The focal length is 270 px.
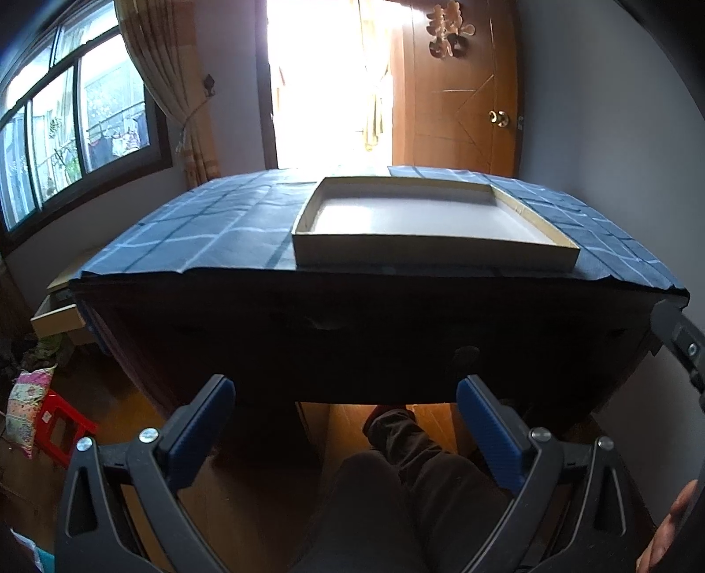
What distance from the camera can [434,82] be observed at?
3.038 feet

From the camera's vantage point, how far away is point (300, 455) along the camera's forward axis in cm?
77.2

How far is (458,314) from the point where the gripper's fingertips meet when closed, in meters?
0.149

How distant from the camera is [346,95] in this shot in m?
1.734

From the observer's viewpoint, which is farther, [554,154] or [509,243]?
[554,154]

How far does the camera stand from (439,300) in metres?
0.226

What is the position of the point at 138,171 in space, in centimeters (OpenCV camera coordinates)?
(-114.3, -71.2, 103.2)

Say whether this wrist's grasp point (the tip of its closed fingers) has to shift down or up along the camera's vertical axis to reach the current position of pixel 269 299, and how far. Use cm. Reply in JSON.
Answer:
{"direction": "up", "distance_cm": 3.6}

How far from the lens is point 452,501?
261mm

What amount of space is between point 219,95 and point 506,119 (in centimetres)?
132.1

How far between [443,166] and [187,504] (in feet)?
5.713

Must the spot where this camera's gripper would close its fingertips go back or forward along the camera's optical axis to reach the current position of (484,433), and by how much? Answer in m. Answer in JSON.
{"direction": "back", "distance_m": 0.052}

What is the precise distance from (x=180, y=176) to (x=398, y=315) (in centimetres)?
145.7

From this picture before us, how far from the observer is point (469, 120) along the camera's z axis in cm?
87.4

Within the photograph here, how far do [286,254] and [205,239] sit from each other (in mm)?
133

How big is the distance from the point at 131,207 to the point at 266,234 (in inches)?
57.55

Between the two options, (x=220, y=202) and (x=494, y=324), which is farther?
(x=220, y=202)

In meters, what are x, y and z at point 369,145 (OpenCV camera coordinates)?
(0.201, -1.318, 2.025)

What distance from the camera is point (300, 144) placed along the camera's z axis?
6.114 feet

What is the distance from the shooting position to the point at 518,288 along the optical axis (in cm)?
21.2

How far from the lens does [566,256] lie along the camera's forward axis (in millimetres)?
206

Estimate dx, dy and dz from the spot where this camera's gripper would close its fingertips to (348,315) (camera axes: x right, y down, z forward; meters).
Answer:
(0.003, -0.021, 0.116)

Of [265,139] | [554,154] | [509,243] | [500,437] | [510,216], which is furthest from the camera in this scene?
[265,139]

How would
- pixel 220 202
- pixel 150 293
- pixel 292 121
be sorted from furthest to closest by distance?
pixel 292 121 > pixel 220 202 > pixel 150 293

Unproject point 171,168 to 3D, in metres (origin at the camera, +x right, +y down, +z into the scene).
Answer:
(-0.929, -0.706, 1.097)

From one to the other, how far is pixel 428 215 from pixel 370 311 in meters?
0.180

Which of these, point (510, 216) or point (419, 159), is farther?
point (419, 159)
